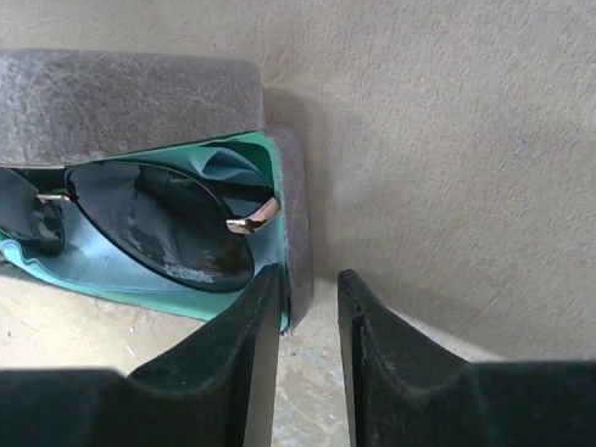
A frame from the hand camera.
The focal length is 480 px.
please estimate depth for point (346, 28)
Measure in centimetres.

12.7 centimetres.

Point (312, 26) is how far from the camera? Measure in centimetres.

13.1 centimetres.

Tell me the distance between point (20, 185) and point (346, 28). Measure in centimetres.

12.0 centimetres.

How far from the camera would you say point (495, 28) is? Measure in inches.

4.4 inches.

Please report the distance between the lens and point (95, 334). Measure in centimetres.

22.6 centimetres.

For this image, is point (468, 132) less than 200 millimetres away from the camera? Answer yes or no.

Yes.

